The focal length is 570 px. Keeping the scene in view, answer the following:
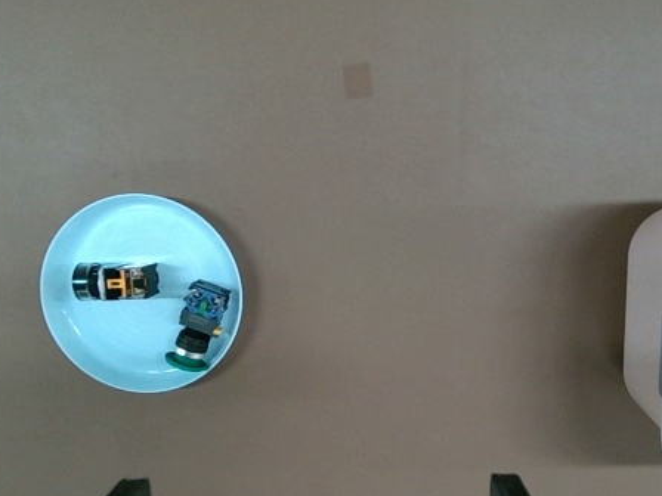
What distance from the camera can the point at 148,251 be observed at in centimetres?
54.3

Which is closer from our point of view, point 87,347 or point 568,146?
point 568,146

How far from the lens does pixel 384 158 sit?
0.519 meters

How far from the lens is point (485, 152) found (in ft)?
1.682

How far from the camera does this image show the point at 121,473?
1.875 feet

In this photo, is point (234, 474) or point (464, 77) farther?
point (234, 474)

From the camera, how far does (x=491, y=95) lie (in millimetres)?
507

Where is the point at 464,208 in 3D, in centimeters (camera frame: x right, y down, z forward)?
(12.2, -3.5, 51.9)

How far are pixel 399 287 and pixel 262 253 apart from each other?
0.432 feet

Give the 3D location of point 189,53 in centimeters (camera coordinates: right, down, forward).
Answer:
(-12.5, -17.2, 52.1)

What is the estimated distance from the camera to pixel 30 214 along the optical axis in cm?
54.8

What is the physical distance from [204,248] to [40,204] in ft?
0.521

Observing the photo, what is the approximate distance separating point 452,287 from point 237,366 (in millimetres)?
219

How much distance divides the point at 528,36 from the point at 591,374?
12.47 inches

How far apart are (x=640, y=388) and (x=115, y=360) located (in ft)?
1.569

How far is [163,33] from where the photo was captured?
20.51 inches

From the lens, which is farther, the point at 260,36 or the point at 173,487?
the point at 173,487

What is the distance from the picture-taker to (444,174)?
0.517 m

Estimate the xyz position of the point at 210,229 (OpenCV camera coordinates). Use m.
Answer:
(-0.108, -0.016, 0.525)

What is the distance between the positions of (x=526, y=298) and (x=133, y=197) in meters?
0.370

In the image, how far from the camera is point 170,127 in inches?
20.87
